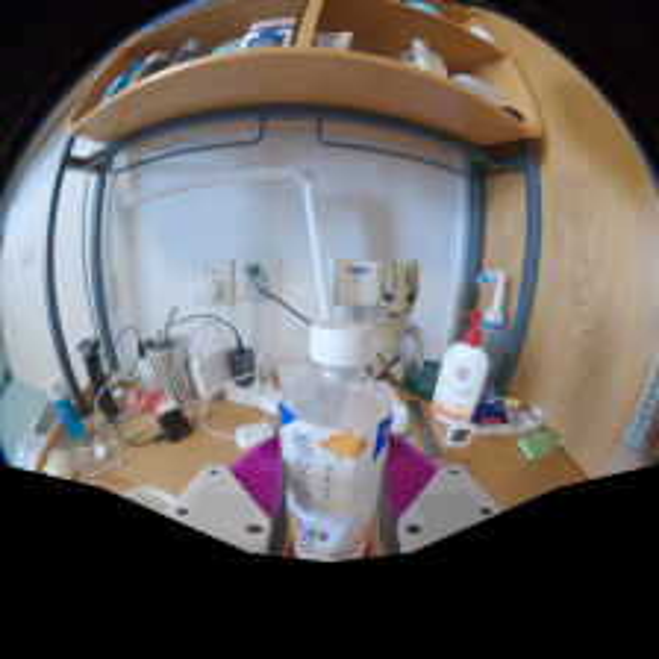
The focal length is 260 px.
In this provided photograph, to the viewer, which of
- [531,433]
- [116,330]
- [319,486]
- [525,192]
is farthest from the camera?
[116,330]

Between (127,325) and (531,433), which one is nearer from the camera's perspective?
(531,433)

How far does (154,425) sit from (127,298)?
0.917 ft

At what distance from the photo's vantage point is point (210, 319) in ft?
1.524

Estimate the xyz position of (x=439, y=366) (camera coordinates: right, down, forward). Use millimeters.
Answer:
(233, 82, 514)

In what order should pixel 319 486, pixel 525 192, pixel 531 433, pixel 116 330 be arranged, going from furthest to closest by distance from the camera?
pixel 116 330 > pixel 525 192 > pixel 531 433 > pixel 319 486

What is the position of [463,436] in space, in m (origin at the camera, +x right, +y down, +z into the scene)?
(0.199, 0.164, 0.325)

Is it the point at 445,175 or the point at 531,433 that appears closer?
the point at 531,433

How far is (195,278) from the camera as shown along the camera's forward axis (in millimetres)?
439

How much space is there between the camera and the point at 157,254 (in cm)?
40.8

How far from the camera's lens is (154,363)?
13.30 inches

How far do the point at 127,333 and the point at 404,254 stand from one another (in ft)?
2.083

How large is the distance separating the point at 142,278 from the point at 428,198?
2.057ft

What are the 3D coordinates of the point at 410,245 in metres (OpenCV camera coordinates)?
(0.167, -0.174, 0.506)

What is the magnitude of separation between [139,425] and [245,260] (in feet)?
1.193

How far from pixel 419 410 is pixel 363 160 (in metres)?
0.487

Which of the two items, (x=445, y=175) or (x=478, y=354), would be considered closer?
(x=478, y=354)

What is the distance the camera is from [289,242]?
0.459m

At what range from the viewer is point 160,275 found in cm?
42.3

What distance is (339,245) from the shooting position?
480 mm

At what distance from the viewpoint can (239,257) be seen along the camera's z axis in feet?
1.470

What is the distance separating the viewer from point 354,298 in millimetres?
468

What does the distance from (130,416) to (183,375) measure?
153 millimetres
